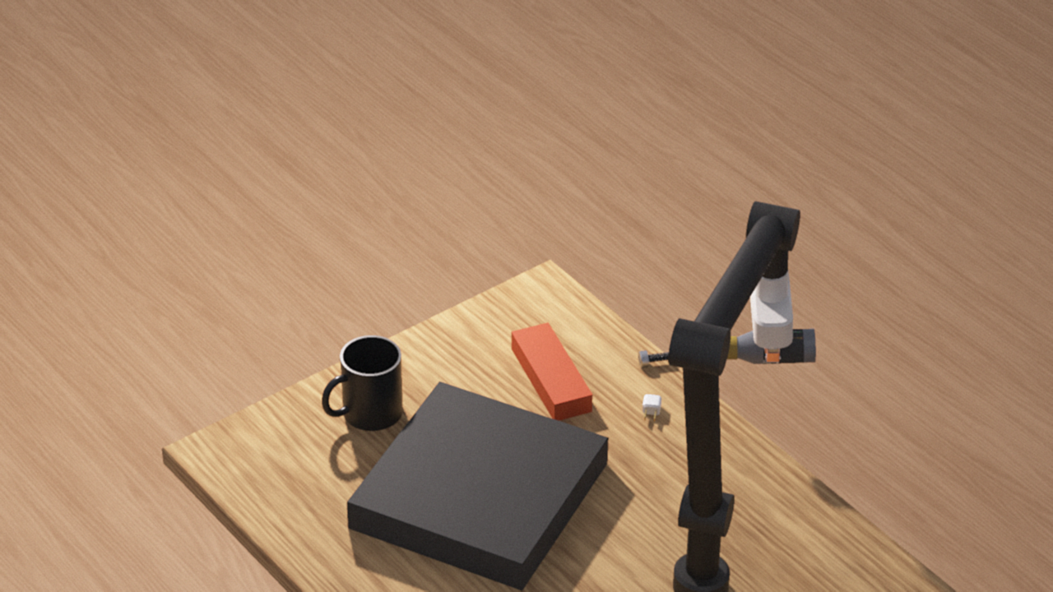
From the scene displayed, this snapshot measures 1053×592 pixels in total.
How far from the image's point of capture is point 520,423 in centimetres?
338.0

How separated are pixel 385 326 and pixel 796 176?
878 mm

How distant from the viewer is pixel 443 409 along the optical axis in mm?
3398

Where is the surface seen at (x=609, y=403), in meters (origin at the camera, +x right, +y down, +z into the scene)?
(0.110, 0.141, 3.481)

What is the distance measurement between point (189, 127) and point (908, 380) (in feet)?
4.899

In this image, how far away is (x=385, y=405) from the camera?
341.4cm

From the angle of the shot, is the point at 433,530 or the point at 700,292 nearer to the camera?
the point at 433,530

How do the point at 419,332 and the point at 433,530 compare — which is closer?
the point at 433,530

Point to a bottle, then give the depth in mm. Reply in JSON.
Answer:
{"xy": [787, 353], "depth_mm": 3365}

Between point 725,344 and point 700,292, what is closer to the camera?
point 725,344

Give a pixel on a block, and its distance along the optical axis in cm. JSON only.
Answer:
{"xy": [551, 372], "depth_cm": 348.0}

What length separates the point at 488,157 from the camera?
16.552ft

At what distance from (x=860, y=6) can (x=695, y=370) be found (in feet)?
8.980

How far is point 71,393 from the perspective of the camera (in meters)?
4.524

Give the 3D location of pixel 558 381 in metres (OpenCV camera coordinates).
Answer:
(0.043, 0.112, 3.465)

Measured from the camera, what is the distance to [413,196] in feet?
16.245

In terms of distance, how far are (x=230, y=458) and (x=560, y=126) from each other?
73.41 inches

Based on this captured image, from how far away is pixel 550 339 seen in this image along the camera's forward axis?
353.1 centimetres

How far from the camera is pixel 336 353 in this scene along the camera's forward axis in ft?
15.117
